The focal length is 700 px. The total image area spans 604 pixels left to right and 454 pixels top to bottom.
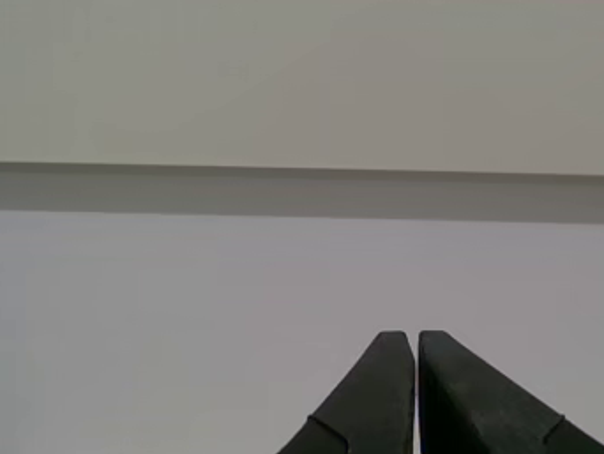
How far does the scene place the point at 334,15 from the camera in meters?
0.440

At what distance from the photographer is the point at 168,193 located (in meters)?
0.513

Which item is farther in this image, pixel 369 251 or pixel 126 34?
pixel 369 251

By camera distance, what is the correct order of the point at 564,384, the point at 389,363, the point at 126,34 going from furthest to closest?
the point at 564,384 → the point at 126,34 → the point at 389,363

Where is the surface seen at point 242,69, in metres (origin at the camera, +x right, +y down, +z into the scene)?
(-0.038, -0.100, 0.451)

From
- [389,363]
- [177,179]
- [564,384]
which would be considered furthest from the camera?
[564,384]

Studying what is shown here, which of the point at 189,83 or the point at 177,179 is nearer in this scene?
the point at 189,83

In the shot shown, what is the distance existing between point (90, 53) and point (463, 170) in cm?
25.4

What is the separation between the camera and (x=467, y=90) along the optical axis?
0.454m

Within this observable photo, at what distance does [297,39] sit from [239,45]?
1.46 inches

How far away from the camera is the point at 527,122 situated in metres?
0.461

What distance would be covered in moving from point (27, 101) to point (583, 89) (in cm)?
36.3

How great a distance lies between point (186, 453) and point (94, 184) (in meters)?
0.231

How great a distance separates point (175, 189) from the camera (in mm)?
512

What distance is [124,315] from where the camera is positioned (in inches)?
21.22

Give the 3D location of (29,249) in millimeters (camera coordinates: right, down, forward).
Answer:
(-202, 18, 524)

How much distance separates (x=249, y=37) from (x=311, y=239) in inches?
6.18

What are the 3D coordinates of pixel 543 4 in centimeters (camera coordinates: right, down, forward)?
(15.3, -14.1, 43.6)

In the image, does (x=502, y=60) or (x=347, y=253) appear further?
(x=347, y=253)

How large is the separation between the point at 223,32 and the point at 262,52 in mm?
27

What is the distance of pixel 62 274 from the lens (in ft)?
1.738

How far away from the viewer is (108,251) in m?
0.525

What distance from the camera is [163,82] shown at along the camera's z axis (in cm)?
45.3
